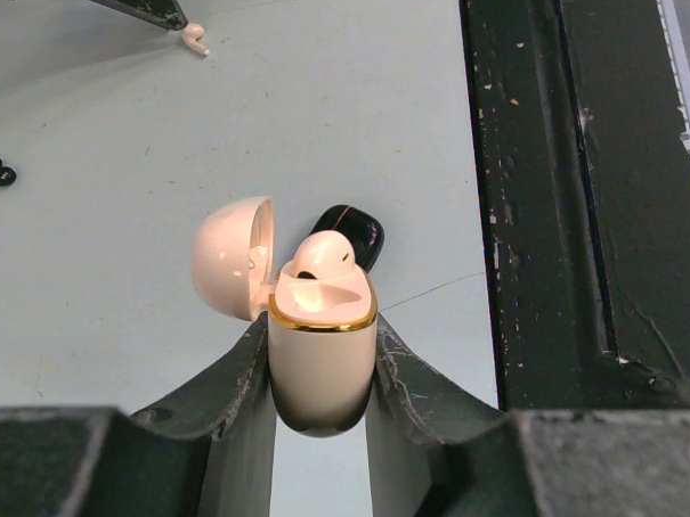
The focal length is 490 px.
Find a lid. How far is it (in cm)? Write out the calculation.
Position in the image: (235, 235)
Edges: (229, 315), (235, 202)
Apparent size = √((235 − 229)² + (315 − 202)²) = 113 px
True size ≈ 2.3 cm
Depth = focal length × true size ÷ apparent size = 490 × 2.3 ÷ 113 = 10.0 cm
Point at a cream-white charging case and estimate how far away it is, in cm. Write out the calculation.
Position in the image: (322, 311)
Edges: (229, 204), (364, 406)
Apparent size = √((364 − 229)² + (406 − 204)²) = 243 px
True size ≈ 5.0 cm
Depth = focal length × true size ÷ apparent size = 490 × 5.0 ÷ 243 = 10.1 cm
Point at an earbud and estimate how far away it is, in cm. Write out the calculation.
Position in the image: (325, 252)
Edges: (293, 260), (352, 250)
Apparent size = √((352 − 293)² + (260 − 250)²) = 60 px
True size ≈ 1.5 cm
Depth = focal length × true size ÷ apparent size = 490 × 1.5 ÷ 60 = 12.2 cm
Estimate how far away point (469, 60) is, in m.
0.342
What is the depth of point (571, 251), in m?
0.289
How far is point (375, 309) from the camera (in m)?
0.103
